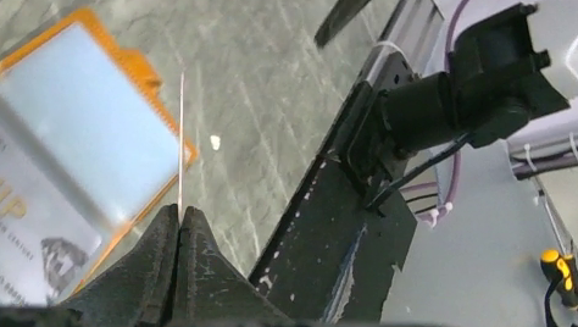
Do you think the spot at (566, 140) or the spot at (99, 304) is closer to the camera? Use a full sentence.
Depth-wise, of the spot at (566, 140) and the spot at (99, 304), the nearer is the spot at (99, 304).
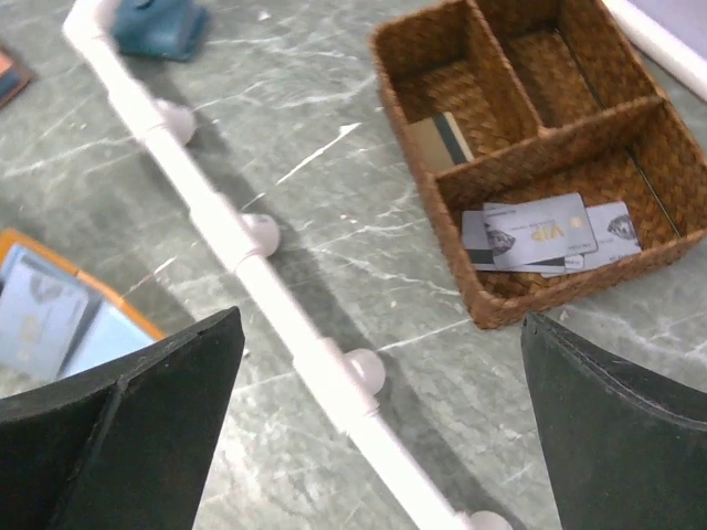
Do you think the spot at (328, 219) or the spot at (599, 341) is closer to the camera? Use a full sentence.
Depth-wise, of the spot at (328, 219) and the spot at (599, 341), the nearer is the spot at (599, 341).
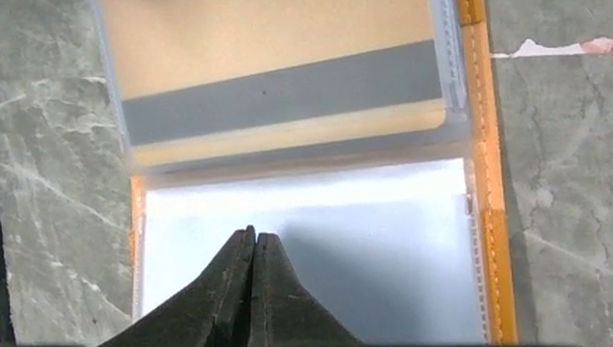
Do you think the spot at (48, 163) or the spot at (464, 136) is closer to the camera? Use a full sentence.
Depth-wise, of the spot at (48, 163) and the spot at (464, 136), the nearer is the spot at (464, 136).
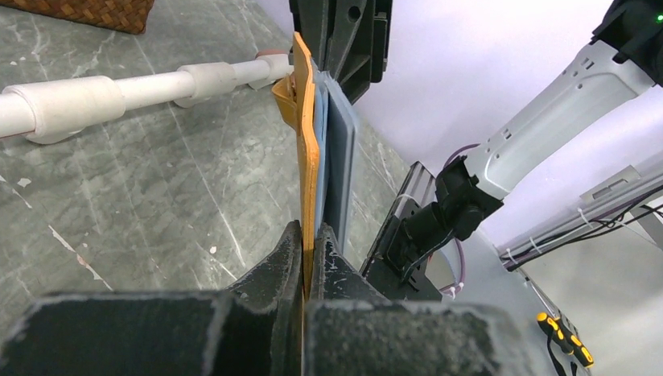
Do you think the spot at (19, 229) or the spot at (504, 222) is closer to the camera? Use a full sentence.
Depth-wise, of the spot at (19, 229) and the spot at (504, 222), the nearer is the spot at (19, 229).
